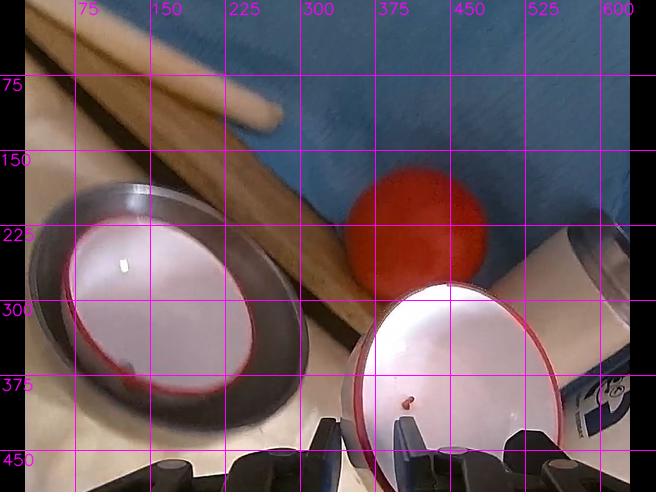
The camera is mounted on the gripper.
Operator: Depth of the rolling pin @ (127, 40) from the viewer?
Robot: 24.5 cm
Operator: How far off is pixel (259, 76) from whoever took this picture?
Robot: 28.1 cm
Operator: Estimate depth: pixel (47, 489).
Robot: 17.4 cm
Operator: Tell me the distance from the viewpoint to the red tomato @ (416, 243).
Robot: 23.1 cm
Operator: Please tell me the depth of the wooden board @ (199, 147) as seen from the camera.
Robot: 25.9 cm
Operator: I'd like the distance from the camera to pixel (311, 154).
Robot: 28.9 cm
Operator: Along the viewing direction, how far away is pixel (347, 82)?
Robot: 26.6 cm
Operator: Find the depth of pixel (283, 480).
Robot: 9.4 cm
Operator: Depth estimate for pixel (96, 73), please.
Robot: 24.6 cm
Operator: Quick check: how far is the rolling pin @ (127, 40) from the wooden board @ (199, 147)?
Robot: 7.6 cm
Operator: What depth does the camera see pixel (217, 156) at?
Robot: 26.4 cm
